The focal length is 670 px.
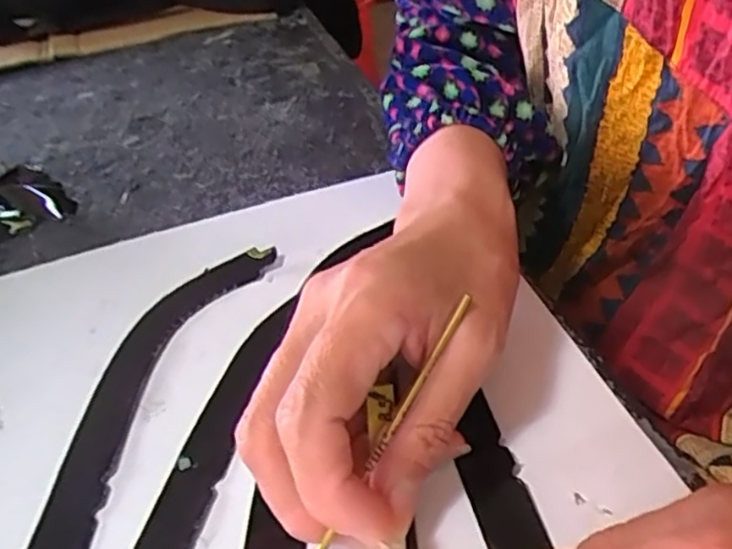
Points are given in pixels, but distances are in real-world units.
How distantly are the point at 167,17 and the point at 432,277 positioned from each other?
1.716 ft

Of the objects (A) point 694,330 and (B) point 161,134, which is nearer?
(A) point 694,330

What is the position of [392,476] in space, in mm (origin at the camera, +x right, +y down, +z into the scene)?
(8, 60, 197)

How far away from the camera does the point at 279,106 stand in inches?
18.73

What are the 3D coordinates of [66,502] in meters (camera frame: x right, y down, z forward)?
(-0.099, 0.077, 0.244)

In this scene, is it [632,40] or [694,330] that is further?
[694,330]

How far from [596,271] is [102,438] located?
0.838ft

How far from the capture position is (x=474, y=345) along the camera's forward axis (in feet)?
0.68

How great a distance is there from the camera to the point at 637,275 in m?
0.34

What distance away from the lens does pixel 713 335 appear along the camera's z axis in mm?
318

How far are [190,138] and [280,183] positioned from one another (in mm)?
95

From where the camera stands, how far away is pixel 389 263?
0.644 feet

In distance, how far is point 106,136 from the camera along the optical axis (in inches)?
18.56

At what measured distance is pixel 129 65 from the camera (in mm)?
566

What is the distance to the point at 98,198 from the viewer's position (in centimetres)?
40.9

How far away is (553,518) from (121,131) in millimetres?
386

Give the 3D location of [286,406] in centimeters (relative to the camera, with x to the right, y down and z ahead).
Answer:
(-2.0, 3.5, 18.0)

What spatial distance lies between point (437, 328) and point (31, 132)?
1.295 feet

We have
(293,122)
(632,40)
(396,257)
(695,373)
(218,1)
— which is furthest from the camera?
(218,1)

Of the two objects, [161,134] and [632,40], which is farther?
[161,134]

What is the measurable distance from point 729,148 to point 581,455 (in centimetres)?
13.7

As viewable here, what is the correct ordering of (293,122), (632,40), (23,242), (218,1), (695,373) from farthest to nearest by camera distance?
(218,1) → (293,122) → (23,242) → (695,373) → (632,40)

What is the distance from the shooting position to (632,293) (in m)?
0.35
